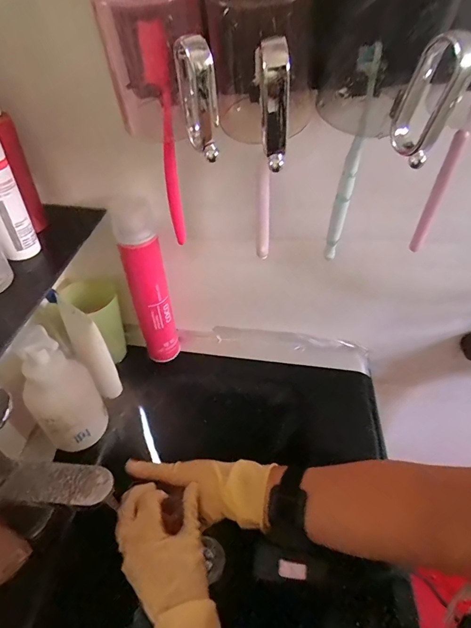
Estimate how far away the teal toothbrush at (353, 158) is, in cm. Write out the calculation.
Edge pixels: (369, 45), (333, 258)
True size parallel to the image plane ≈ 18.8 cm
Size in pixels = √((369 - 333)² + (258 - 45)²) = 216 px
Focal length ≈ 380 px
Distance from the camera = focal length × true size / size in pixels = 380 × 18.8 / 216 = 33.1 cm
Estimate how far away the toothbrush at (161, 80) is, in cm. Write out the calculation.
Edge pixels: (149, 21), (185, 242)
True size parallel to the image plane ≈ 20.1 cm
Size in pixels = √((185 - 149)² + (242 - 21)²) = 224 px
Distance from the camera = focal length × true size / size in pixels = 380 × 20.1 / 224 = 34.1 cm
